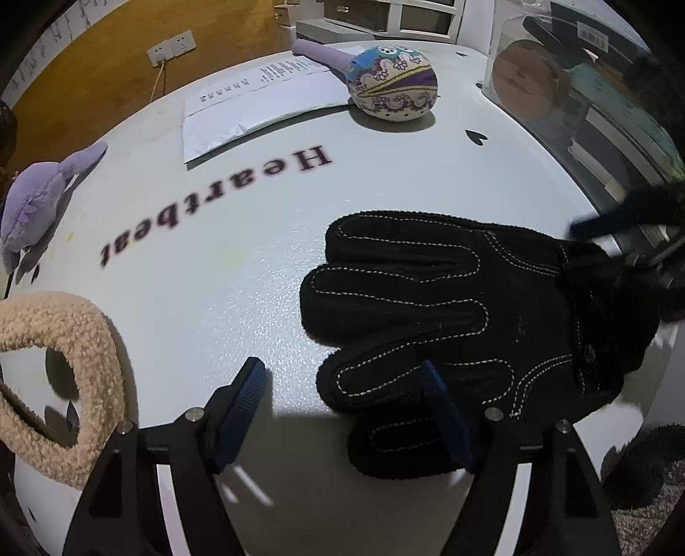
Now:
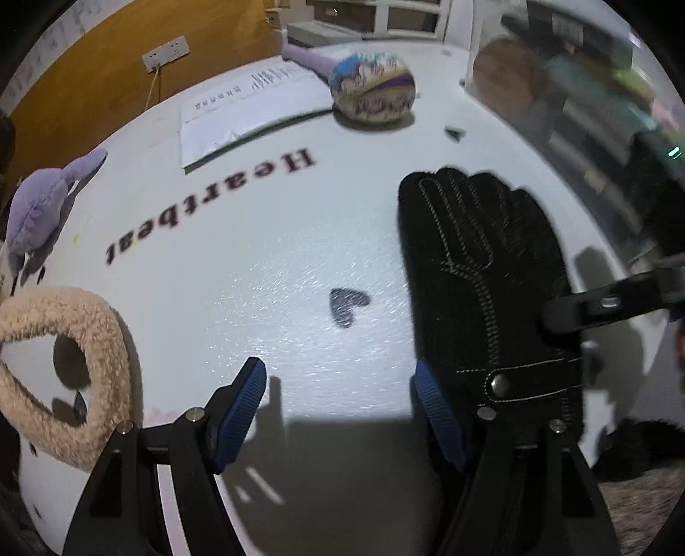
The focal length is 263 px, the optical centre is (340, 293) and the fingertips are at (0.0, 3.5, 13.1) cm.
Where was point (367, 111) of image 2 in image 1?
[387, 108]
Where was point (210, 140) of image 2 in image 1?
[215, 134]
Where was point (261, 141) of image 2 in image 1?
[271, 136]
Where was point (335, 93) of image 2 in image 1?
[353, 87]
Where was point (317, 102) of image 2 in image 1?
[332, 97]
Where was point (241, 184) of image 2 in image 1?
[248, 182]
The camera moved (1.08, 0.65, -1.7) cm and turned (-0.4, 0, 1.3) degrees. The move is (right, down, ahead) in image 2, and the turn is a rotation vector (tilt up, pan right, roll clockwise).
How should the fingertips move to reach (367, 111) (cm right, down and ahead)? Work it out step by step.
In image 1: (387, 108)
Lens distortion: too large to triangulate
Depth ≈ 18.7 cm
Right of the camera ≈ 2.4 cm
Down from the camera ≈ -15.8 cm
From the fingertips = (right, down, depth) - fingertips = (2.4, -15.8, 18.7) - (0.0, 3.5, 13.1) = (2.4, -19.3, 5.6) cm
Would the fingertips close on that exact spot? no
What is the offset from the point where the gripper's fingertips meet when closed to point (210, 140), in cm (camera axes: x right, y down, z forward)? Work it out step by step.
In image 1: (215, 134)
Lens distortion: too large to triangulate
Depth ≈ 20.2 cm
Right of the camera ≈ -12.7 cm
Down from the camera ≈ -15.0 cm
From the fingertips = (right, down, depth) - fingertips = (-12.7, -15.0, 20.2) - (0.0, 3.5, 13.1) = (-12.7, -18.5, 7.1) cm
Would the fingertips close on that exact spot? no
